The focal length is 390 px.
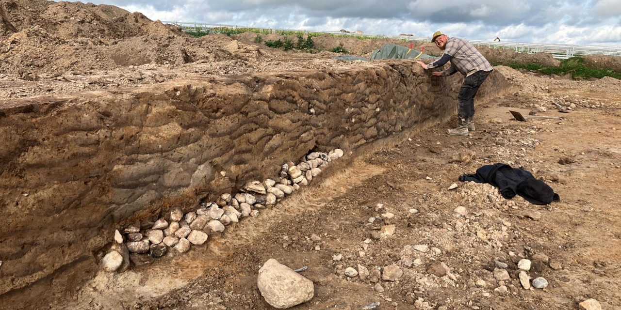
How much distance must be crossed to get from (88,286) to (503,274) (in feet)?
8.39

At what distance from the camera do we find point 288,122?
3641 mm

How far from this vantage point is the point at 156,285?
2.34 metres

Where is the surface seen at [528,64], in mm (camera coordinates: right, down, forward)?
(8846, -3670, 15703)

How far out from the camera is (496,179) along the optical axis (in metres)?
3.90

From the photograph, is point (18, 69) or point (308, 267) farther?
point (18, 69)

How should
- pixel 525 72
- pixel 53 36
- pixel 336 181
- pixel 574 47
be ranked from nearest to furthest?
pixel 336 181 → pixel 53 36 → pixel 525 72 → pixel 574 47

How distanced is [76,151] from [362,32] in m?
25.9

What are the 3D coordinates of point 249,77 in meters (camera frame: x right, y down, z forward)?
(-0.52, -0.67, 3.34)

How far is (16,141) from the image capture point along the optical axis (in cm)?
199

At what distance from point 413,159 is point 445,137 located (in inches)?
53.7

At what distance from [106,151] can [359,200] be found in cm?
223

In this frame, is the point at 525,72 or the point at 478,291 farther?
the point at 525,72

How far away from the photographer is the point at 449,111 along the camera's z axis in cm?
694

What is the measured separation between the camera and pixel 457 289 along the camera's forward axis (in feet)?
7.86

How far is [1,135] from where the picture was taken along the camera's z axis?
1935 mm

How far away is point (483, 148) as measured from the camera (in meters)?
5.44

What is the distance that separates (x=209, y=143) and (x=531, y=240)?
2606 mm

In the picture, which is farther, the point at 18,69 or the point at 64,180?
the point at 18,69

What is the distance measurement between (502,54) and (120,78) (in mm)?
17902

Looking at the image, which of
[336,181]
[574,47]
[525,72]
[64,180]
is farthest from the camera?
[574,47]

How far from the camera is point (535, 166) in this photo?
4.73m

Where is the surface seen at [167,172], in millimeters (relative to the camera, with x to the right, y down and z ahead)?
(-996, 120, 2699)
